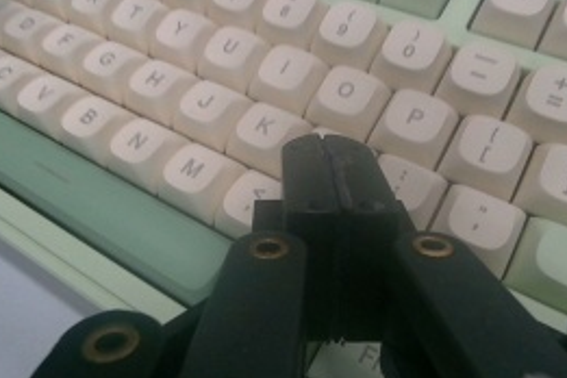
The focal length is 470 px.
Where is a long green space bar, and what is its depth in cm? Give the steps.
Position in the image: (133, 227)
Endpoints: (53, 217), (85, 160)
Size in the image = √((85 - 53)² + (217 - 160)²) = 65 px
True size ≈ 1.7 cm
Depth = focal length · true size / size in the image = 470 · 1.7 / 65 = 12.3 cm
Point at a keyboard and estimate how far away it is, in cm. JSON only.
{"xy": [85, 74], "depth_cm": 14.1}
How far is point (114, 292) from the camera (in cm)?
11.3
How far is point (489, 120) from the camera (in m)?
0.113
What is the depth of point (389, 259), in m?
0.072
